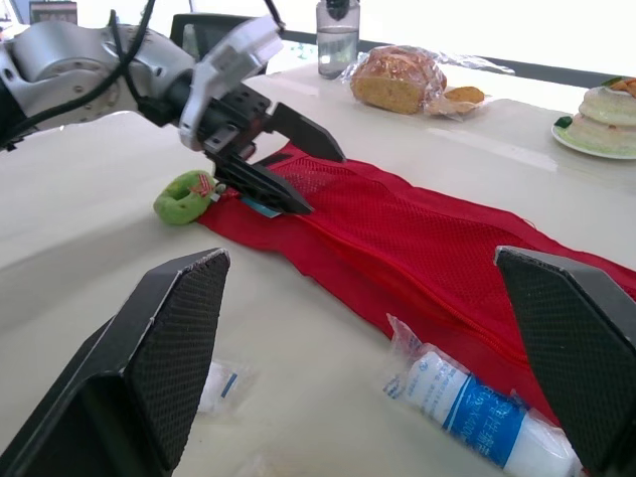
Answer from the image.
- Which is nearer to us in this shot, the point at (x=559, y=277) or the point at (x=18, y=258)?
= point at (x=559, y=277)
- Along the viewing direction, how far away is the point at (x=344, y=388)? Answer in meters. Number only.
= 0.237
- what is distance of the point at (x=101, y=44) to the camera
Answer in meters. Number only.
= 0.292
